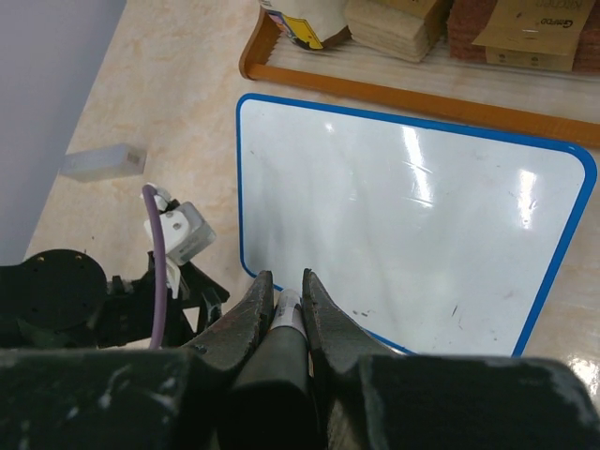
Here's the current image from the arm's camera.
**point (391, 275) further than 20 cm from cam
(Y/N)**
Y

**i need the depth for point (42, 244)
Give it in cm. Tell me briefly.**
Around 70.3 cm.

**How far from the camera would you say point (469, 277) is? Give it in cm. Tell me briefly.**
It's about 28.5 cm away.

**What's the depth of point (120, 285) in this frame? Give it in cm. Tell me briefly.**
32.6 cm or so.

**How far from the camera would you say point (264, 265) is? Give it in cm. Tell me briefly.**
Close to 42.7 cm.

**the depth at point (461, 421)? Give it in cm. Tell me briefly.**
Roughly 3.4 cm from the viewpoint.

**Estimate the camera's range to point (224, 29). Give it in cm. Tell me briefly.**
Around 61.6 cm.

